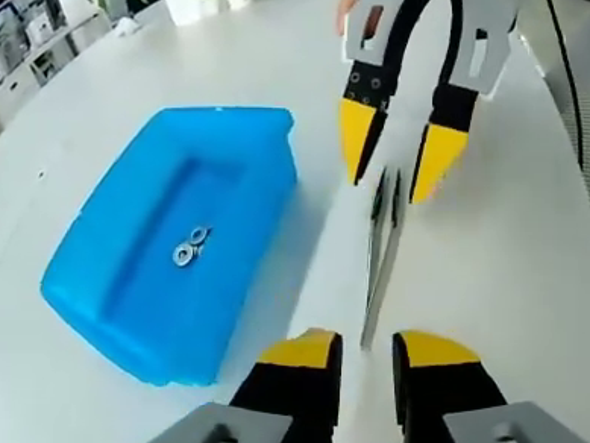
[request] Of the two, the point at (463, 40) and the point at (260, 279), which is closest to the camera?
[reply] point at (463, 40)
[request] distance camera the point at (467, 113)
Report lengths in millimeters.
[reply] 132
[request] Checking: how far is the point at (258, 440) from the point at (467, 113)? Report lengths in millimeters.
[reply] 155
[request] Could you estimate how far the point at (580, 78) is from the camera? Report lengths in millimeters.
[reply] 196
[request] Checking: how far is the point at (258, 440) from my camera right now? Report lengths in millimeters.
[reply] 60
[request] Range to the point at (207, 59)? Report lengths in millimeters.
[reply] 401
